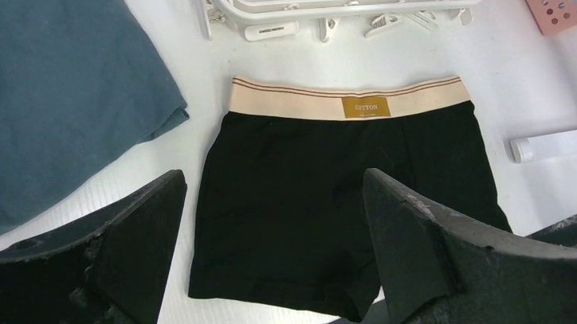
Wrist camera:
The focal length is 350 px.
How far in front of the end effector tip, along its axis, is the blue-grey cloth @ (57, 91)? Answer in metres.

0.113

How much left-right adjustment before the fingers are lined up with the waistband @ (259, 99)? Answer in metres.

left: 0.015

how far left-right is the underwear @ (285, 248) relative to the hand
Answer in metres.

right: 0.009

Let me know the depth of the waistband @ (259, 99). Answer in metres.

0.335

Tool tip moves 0.34 m along its heading. Still short of the label @ (360, 107) afterwards? Write 1 for yes and 0 for no.

0

Along the approach direction, how far must the gripper still advance to reach the underwear @ (285, 248)? Answer in metres.

0.039

